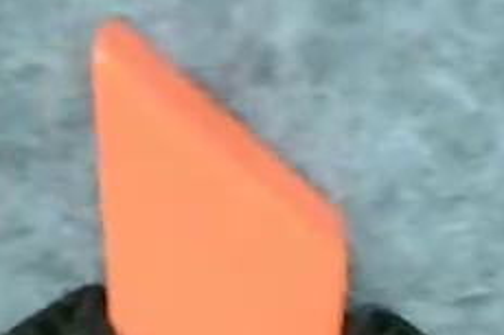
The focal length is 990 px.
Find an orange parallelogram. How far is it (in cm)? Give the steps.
Position in the image: (222, 244)
Edge pixels: (108, 291), (344, 275)
Span in the image = √((344 - 108)² + (291 - 275)²) = 237 px
Real span ≈ 2.7 cm
Distance = focal length · real span / span in the image = 990 · 2.7 / 237 = 11.3 cm
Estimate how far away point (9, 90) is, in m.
0.115
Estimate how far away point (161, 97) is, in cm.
10.7
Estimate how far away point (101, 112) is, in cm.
10.7
